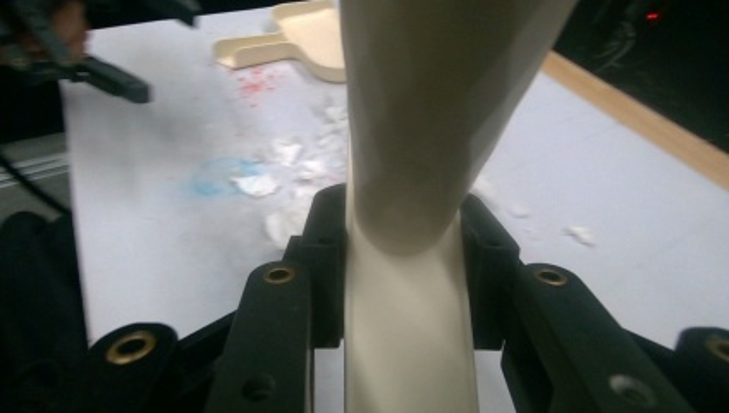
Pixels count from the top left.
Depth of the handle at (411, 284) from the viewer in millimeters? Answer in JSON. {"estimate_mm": 83}
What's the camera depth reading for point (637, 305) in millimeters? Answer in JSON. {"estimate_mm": 251}
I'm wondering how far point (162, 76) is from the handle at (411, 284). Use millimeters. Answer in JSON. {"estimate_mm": 401}
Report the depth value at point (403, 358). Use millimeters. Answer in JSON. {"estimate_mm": 74}
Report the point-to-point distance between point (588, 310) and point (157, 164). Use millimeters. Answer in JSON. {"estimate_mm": 320}
